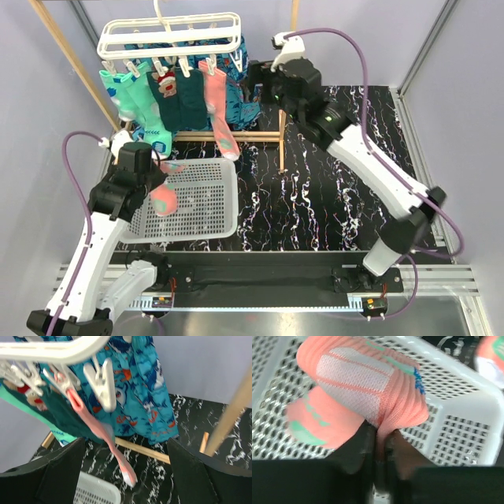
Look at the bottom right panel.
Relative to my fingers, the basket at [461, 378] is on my right.
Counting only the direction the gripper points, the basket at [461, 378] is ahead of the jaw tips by 13.3cm.
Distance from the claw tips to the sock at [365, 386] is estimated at 4.7cm.
